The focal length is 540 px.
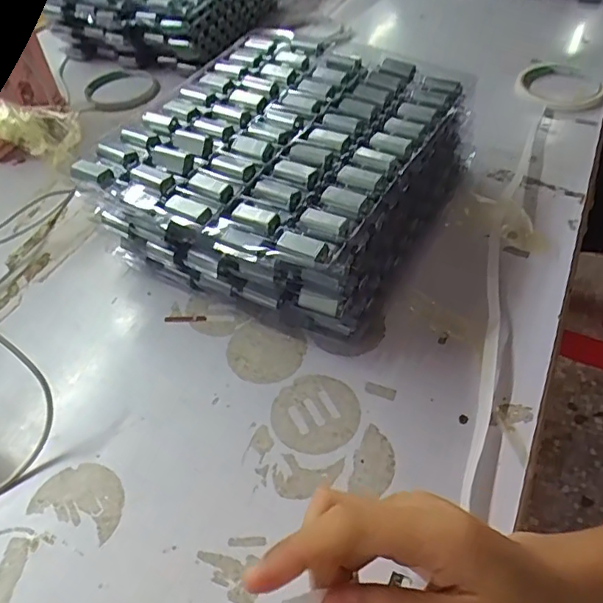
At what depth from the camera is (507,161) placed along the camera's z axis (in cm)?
48.8

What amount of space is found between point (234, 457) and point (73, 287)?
0.202 metres

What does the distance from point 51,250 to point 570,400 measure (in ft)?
3.519

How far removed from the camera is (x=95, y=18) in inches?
24.92

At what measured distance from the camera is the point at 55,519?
30.2cm

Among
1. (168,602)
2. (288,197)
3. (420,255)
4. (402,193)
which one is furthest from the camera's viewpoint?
(420,255)

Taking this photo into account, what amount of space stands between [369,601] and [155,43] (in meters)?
0.634

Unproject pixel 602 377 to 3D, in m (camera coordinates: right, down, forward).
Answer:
(0.651, 0.165, 1.166)

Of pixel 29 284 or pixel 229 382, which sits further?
pixel 29 284

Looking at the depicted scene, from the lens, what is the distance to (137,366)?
36.6 cm

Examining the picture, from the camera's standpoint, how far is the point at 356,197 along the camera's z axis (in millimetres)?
331

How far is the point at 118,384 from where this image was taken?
14.10 inches

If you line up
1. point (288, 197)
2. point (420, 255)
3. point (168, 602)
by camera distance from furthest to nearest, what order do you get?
point (420, 255), point (288, 197), point (168, 602)

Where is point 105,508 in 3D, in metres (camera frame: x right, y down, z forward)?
(-0.111, 0.117, 0.305)

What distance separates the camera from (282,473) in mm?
312

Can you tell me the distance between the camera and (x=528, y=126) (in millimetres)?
583

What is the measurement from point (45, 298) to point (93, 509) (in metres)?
0.181

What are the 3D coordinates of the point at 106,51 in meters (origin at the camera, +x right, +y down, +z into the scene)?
(-0.242, -0.310, 0.670)

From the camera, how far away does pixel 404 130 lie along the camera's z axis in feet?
1.245

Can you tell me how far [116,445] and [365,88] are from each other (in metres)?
0.318

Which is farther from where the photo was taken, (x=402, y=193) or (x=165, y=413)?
(x=402, y=193)

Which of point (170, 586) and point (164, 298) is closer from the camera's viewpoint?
point (170, 586)

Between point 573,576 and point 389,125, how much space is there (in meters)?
0.295
